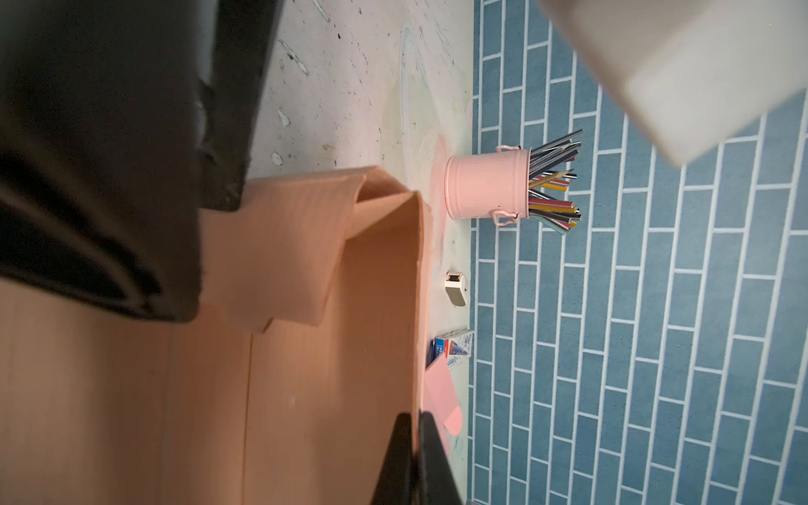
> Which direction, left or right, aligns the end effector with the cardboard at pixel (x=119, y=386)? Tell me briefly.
Left, no doubt.
